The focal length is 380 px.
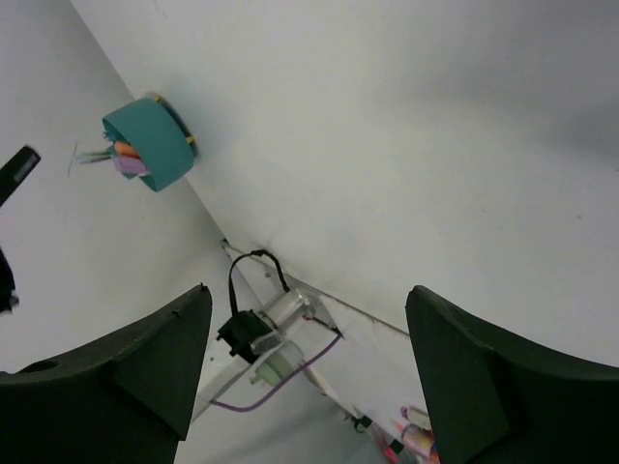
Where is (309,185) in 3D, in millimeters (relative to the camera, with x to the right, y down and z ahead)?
(-8, -61, 454)

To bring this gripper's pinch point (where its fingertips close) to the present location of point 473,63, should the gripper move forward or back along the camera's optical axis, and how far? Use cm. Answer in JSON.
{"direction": "forward", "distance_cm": 7.0}

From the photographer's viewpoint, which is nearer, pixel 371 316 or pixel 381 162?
pixel 381 162

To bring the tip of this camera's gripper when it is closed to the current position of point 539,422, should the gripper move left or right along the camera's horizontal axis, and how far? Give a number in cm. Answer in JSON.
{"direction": "right", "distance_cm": 4.0}

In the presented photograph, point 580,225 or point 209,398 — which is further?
point 209,398

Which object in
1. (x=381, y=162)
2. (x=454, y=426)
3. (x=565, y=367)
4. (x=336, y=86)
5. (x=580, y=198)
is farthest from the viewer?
(x=381, y=162)

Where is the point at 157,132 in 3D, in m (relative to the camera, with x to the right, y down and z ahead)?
(-0.256, -0.167, 0.608)

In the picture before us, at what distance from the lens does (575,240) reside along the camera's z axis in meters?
0.242

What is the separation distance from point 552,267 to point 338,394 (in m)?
0.943

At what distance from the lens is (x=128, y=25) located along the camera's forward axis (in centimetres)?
55.1

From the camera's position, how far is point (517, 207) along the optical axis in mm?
259

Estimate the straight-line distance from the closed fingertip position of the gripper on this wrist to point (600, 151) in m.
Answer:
0.174

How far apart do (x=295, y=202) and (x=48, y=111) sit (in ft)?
1.953

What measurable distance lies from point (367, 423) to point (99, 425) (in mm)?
1053

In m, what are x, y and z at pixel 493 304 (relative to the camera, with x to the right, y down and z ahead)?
(0.160, 0.061, 0.342)

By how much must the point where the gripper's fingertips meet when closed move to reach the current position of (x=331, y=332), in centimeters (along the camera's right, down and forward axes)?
(3.2, 16.8, 61.1)

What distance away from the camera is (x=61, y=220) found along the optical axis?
2.637 feet

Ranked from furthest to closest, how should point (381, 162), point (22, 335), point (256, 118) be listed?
point (22, 335) → point (256, 118) → point (381, 162)

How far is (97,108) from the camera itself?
0.801 metres

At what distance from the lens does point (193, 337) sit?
0.124 m

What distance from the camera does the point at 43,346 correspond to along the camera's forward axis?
2.730 feet

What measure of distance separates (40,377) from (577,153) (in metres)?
0.249

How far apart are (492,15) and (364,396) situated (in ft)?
2.824

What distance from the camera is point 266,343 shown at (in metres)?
0.680

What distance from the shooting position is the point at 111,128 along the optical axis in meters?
0.628

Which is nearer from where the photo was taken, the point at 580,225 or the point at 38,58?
the point at 580,225

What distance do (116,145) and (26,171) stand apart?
6.95 inches
